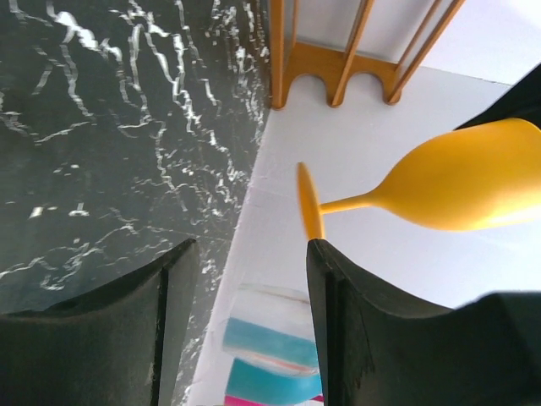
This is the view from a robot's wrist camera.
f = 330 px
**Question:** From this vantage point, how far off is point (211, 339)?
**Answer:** Approx. 30.1 inches.

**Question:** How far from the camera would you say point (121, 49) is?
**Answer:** Approx. 8.1 inches.

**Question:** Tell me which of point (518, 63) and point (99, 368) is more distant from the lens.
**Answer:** Point (518, 63).

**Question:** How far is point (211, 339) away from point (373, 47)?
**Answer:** Approx. 31.0 inches.

